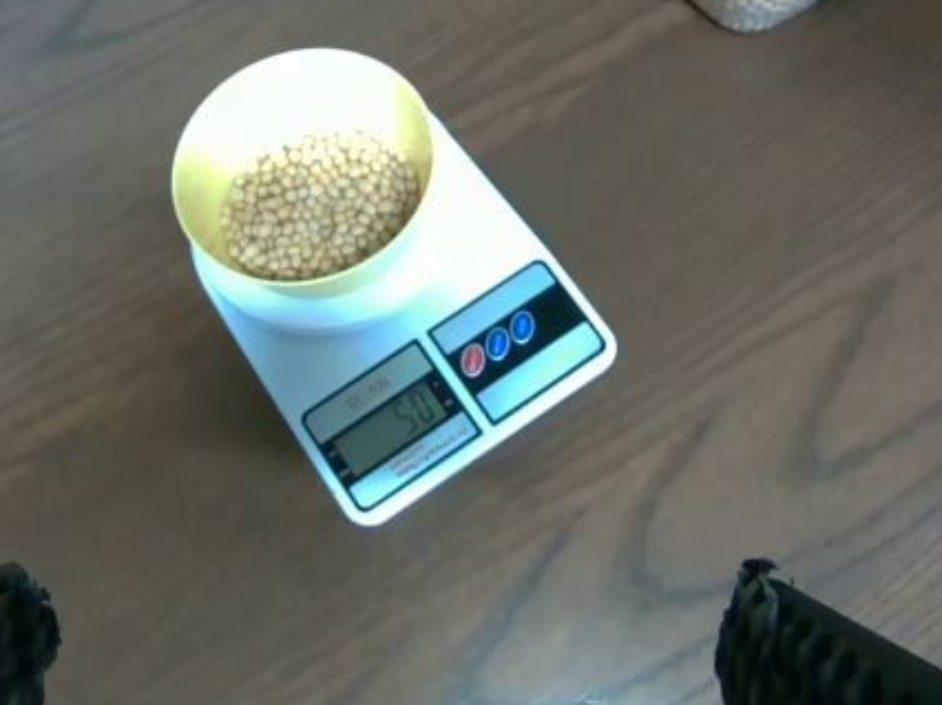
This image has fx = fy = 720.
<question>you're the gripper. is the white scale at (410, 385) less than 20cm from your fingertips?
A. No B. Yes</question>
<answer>A. No</answer>
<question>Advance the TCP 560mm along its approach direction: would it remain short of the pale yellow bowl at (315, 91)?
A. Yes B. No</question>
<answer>B. No</answer>
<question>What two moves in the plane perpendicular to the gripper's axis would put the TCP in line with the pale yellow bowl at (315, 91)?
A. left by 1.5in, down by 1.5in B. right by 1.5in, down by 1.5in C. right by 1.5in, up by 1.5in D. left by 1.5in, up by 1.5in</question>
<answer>D. left by 1.5in, up by 1.5in</answer>
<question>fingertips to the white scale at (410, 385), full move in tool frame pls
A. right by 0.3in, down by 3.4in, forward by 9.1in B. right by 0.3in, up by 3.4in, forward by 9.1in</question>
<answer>A. right by 0.3in, down by 3.4in, forward by 9.1in</answer>
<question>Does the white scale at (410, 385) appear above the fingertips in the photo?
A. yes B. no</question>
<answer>A. yes</answer>
